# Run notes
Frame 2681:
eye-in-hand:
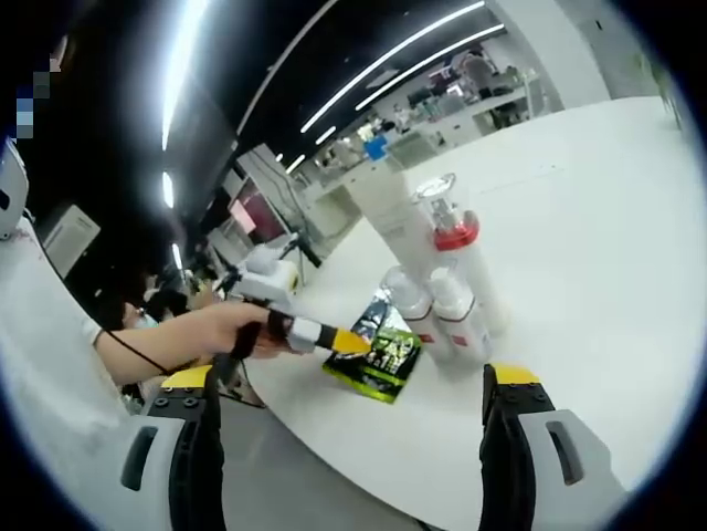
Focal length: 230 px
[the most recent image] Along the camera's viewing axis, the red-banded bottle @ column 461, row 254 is 6.7 in out.
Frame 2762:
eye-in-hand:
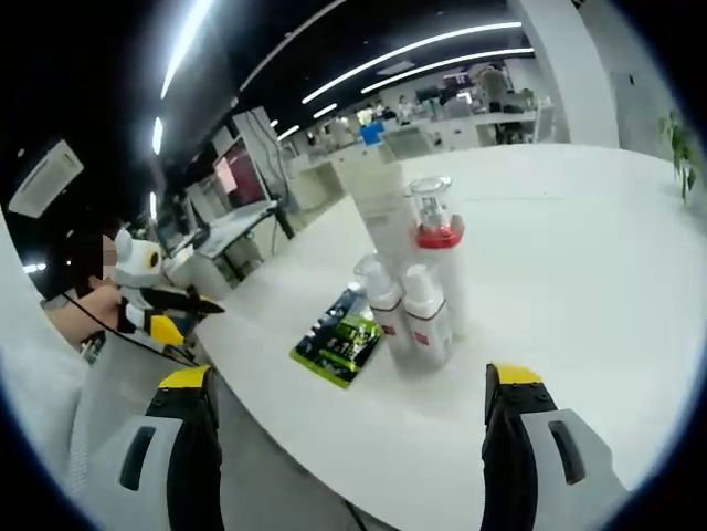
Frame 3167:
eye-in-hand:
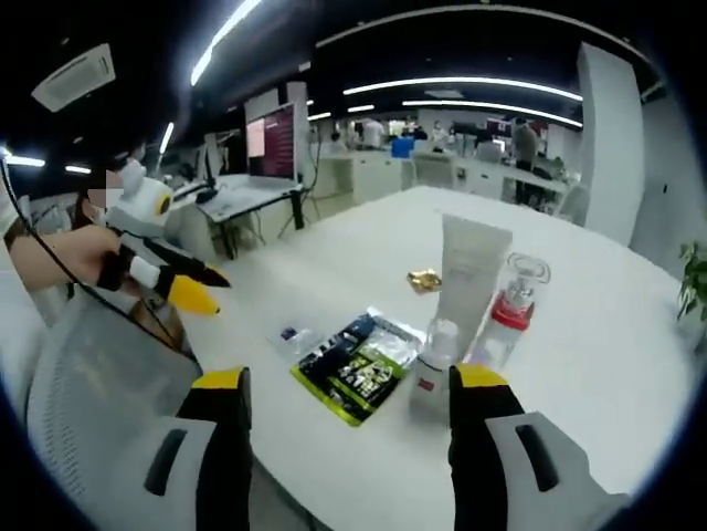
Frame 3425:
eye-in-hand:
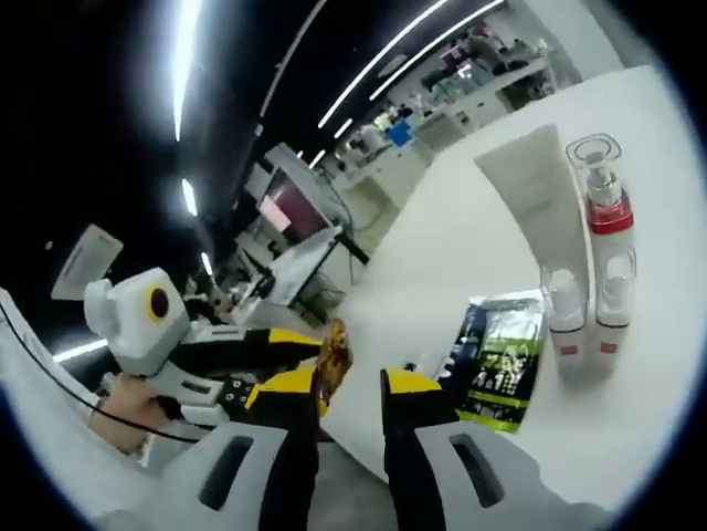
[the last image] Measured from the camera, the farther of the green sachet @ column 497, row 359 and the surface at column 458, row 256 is the surface at column 458, row 256.
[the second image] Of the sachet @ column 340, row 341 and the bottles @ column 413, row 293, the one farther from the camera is the sachet.
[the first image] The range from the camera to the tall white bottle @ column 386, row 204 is 7.8 in.
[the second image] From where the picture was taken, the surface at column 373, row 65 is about 136.7 in away.
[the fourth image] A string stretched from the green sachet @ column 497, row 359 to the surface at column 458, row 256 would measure 8.7 in.
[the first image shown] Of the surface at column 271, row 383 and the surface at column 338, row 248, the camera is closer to the surface at column 271, row 383.
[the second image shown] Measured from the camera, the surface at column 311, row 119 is 168.8 in away.
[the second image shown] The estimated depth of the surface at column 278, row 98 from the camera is 154.3 in.
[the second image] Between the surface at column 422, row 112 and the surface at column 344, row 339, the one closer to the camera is the surface at column 344, row 339.
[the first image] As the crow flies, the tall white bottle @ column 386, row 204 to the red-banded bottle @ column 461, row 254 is 3.0 in.
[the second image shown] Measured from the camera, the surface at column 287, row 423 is 8.6 in away.
